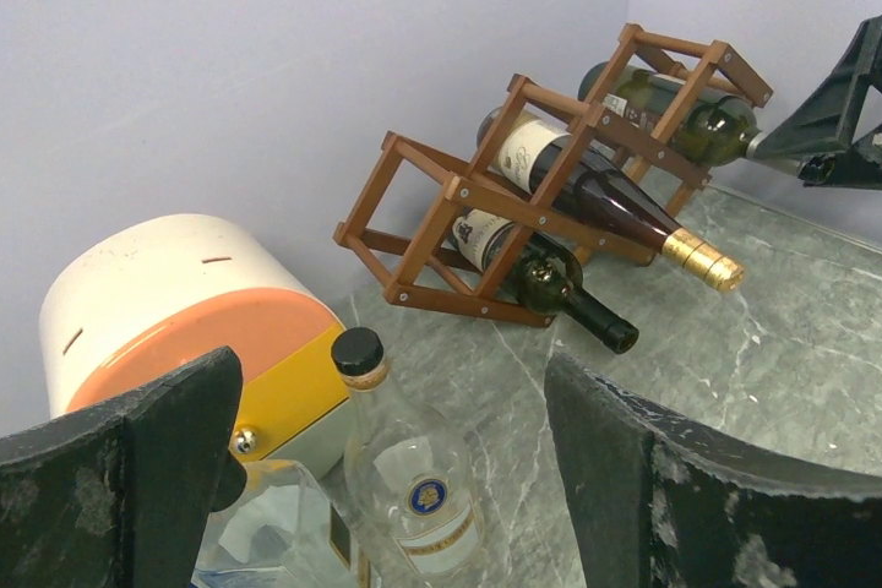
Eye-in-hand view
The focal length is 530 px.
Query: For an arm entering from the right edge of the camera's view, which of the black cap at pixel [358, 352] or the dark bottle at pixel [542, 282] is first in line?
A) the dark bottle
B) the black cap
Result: A
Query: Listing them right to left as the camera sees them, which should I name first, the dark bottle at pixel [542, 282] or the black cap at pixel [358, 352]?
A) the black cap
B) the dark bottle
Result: B
